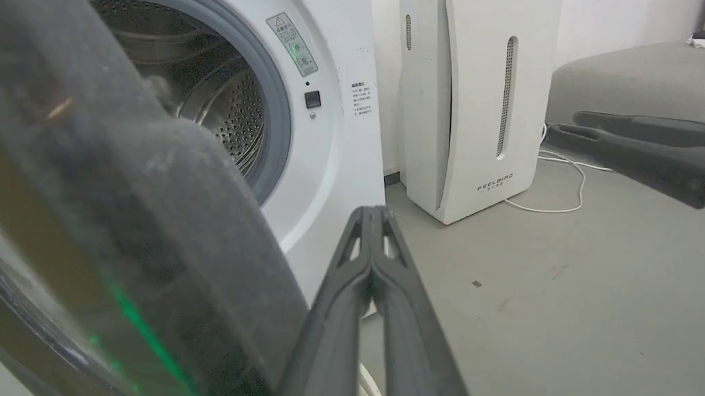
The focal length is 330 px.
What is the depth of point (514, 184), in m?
1.045
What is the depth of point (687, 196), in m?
0.147
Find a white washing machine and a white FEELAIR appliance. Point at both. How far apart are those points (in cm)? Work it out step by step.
White washing machine: pixel (261, 21), depth ~ 39.7 cm
White FEELAIR appliance: pixel (480, 5), depth ~ 70.7 cm
Difference in the image plane ~ 41.5 cm
Depth difference = 70.7 - 39.7 = 31.0 cm
Total distance = sqrt(difference in the image plane**2 + depth difference**2) = sqrt(41.5**2 + 31.0**2) = 51.8 cm
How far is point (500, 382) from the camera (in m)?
0.581
